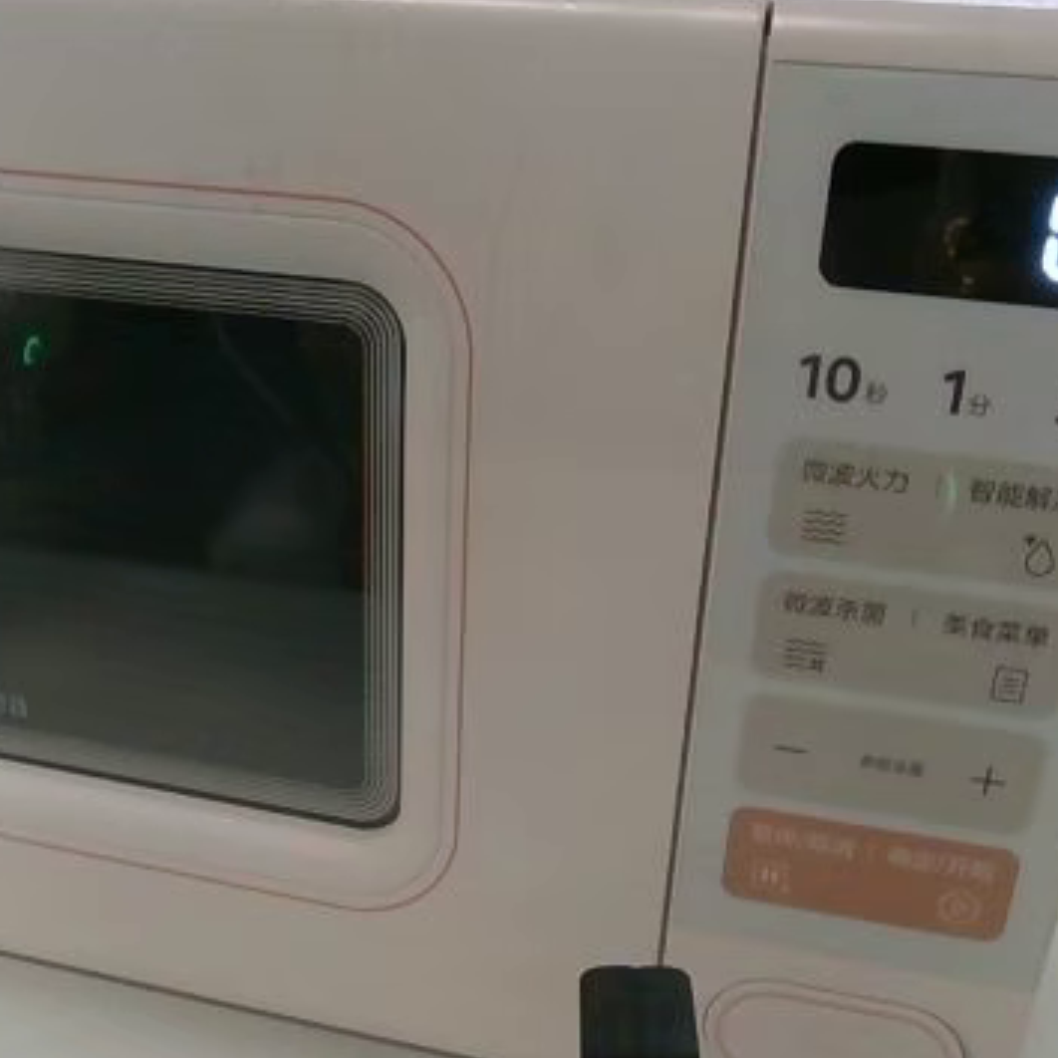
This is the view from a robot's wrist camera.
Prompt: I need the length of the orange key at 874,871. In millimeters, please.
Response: I'd put the orange key at 874,871 at 58 mm.

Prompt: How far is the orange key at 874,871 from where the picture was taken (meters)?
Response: Looks like 0.245 m.

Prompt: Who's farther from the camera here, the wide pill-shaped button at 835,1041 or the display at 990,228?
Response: The wide pill-shaped button is farther.

